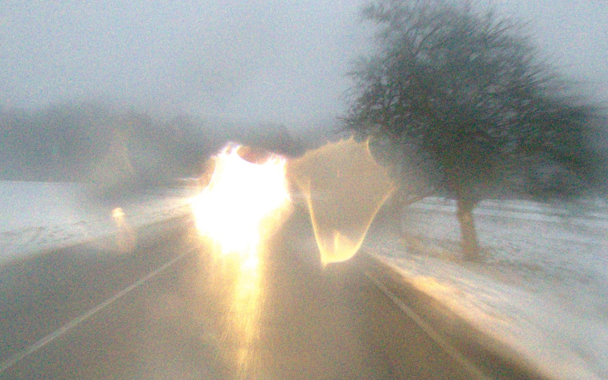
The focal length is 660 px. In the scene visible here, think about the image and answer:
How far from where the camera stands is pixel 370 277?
11613 mm

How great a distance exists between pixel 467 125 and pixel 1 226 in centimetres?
1710

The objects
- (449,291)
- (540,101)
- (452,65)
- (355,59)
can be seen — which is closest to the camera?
(449,291)

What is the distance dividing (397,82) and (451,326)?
1411cm

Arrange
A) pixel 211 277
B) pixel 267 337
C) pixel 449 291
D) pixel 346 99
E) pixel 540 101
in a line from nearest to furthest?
pixel 267 337 < pixel 449 291 < pixel 211 277 < pixel 540 101 < pixel 346 99

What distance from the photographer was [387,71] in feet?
70.6

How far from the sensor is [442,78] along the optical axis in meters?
18.4

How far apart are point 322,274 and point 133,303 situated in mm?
4120

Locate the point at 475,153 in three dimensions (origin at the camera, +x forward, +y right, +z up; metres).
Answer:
(18.28, 4.73, 0.96)

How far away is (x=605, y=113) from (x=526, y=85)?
10.2 feet

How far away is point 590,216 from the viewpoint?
71.0ft

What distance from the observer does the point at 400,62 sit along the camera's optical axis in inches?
749

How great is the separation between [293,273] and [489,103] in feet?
32.8

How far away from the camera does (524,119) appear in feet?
59.2

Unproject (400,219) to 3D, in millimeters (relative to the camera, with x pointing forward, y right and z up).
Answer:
(32301, 4711, -1389)

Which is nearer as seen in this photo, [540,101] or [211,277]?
[211,277]

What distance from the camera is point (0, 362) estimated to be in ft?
19.2

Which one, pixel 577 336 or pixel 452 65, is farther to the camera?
pixel 452 65

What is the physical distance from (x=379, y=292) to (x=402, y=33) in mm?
12388

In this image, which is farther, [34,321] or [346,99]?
[346,99]

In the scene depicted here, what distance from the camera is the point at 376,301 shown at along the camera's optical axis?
29.9 feet

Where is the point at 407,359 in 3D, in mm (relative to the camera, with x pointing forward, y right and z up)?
(6172, 970, -1502)

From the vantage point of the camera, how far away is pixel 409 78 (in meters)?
19.0
